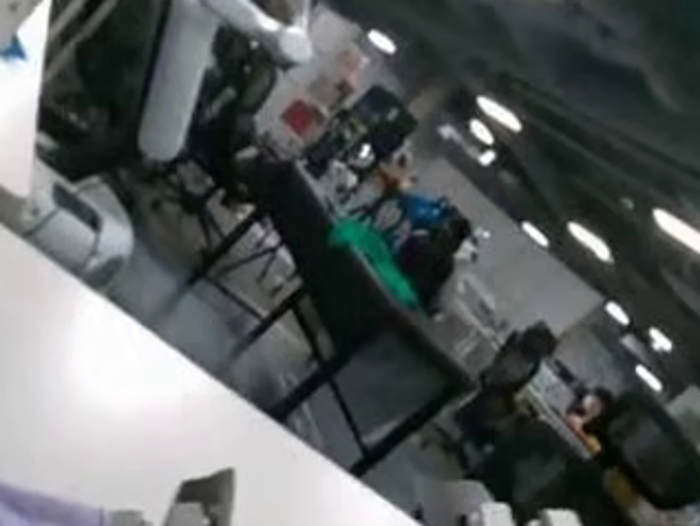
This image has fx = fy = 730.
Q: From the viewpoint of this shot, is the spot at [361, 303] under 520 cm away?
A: yes
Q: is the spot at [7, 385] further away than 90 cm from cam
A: no
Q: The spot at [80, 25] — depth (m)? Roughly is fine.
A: 3.54 m
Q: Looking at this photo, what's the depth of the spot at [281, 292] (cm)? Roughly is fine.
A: 455 cm
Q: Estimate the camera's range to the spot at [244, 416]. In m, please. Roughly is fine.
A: 0.62 m
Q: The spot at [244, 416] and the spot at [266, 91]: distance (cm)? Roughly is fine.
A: 357 cm
